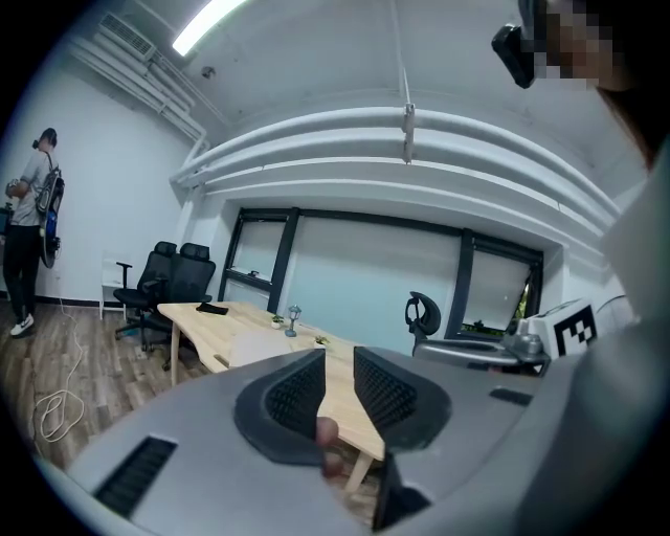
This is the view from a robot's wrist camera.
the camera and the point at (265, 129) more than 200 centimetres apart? no
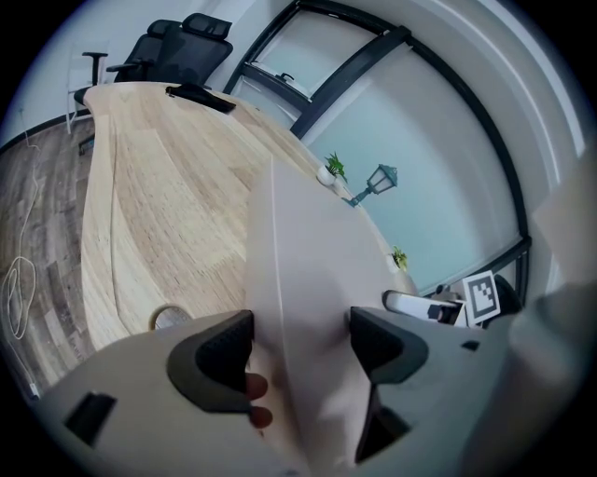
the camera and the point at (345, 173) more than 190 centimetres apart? no
